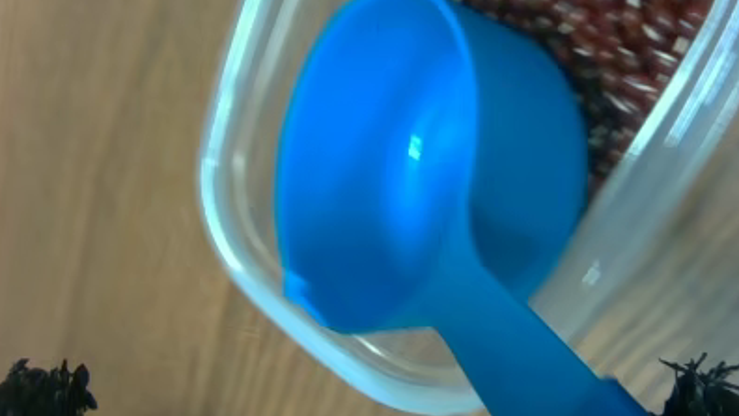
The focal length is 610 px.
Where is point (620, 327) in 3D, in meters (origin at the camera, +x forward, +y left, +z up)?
(0.204, -0.084, -0.040)

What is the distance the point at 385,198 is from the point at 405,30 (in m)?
0.054

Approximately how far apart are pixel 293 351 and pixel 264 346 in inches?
0.70

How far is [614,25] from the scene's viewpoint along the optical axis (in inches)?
5.88

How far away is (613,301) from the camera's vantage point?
0.204m

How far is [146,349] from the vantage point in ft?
1.095

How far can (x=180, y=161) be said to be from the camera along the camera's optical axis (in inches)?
11.64

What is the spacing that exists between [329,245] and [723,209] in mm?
120

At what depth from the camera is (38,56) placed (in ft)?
1.111

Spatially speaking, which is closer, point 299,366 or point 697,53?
point 697,53

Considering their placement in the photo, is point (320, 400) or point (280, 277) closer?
point (280, 277)

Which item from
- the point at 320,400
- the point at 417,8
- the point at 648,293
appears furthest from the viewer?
the point at 320,400

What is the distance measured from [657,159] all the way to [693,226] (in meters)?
0.075

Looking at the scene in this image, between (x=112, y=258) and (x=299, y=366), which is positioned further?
(x=112, y=258)

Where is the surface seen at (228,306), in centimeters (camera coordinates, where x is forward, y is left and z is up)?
(29.5, 6.8, -4.8)

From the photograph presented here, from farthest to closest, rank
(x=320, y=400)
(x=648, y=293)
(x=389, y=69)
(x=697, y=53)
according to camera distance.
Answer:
(x=320, y=400) → (x=648, y=293) → (x=389, y=69) → (x=697, y=53)

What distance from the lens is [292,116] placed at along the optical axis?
0.174 metres

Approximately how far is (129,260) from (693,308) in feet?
0.881

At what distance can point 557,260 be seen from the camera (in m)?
0.143

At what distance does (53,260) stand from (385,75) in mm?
279

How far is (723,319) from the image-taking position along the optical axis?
0.188 m

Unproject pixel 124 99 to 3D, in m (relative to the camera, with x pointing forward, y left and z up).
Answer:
(0.309, 0.126, 0.056)

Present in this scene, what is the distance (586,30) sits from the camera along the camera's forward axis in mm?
154
